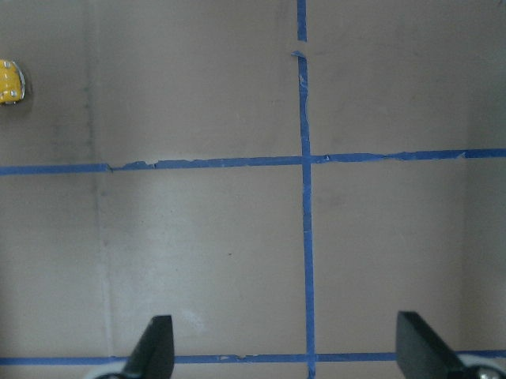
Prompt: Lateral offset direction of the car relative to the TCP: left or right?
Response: left

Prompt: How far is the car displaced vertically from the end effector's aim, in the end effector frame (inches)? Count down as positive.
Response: -6.5

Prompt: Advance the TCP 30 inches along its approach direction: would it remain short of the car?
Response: no

